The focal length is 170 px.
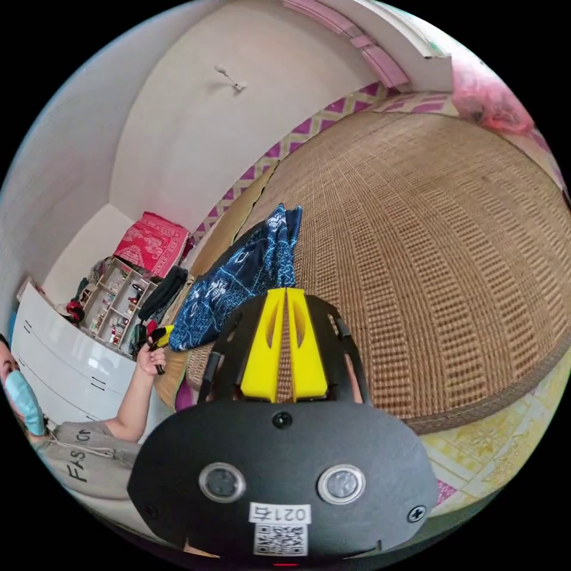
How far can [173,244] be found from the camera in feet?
12.908

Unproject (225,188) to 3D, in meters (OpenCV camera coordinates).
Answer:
(-1.335, -2.248, 3.124)

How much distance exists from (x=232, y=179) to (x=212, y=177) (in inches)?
19.20

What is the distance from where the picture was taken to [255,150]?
2.442 m

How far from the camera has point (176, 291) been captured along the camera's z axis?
140.9 centimetres

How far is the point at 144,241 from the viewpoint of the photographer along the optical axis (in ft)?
11.288

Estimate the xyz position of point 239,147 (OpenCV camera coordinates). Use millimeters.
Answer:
(-882, -2714, 2397)

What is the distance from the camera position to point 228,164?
8.824 feet

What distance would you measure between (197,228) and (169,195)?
1223mm

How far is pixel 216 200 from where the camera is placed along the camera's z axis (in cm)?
339.4

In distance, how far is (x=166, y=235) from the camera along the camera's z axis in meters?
3.840

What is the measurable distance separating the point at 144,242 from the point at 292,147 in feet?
14.093

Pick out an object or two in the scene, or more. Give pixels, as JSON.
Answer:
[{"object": "woven mat", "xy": [428, 250]}]

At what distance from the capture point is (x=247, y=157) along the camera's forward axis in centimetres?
257.1
